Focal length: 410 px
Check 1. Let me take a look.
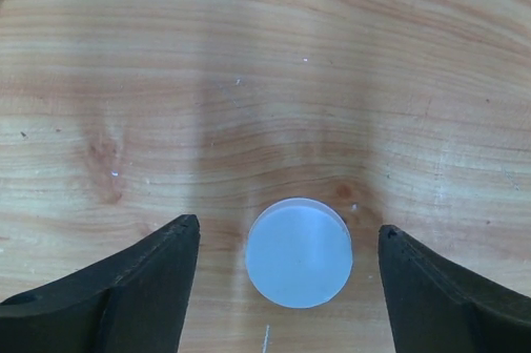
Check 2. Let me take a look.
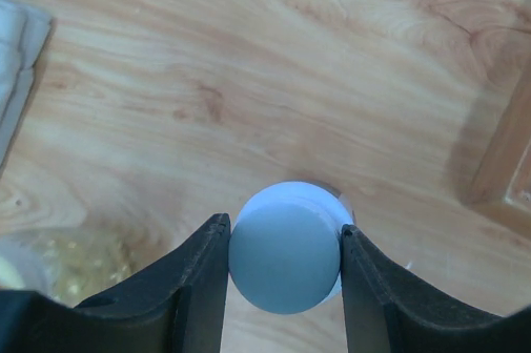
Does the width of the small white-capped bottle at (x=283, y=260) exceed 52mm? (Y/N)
N
